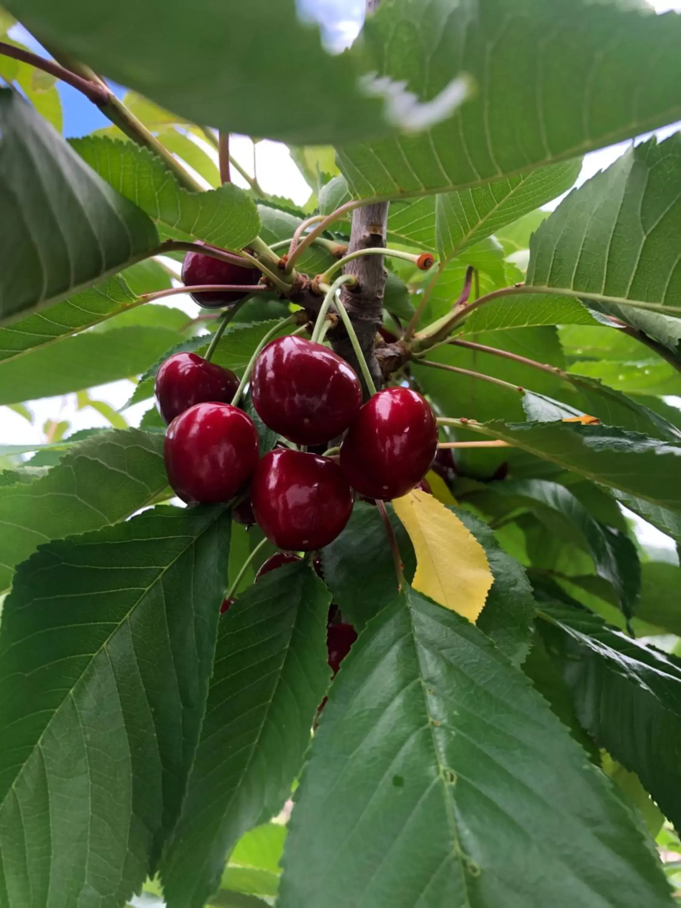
the glossy red cherry at (389, 444) depth - 20.3 cm
the dark red cherry at (304, 390) depth (from camera) - 19.7 cm
the yellow leaf at (445, 555) z distance from camera - 22.8 cm
viewer distance to the cluster of cherries at (305, 423) - 20.2 cm
the spot at pixel (455, 42) depth value - 14.5 cm
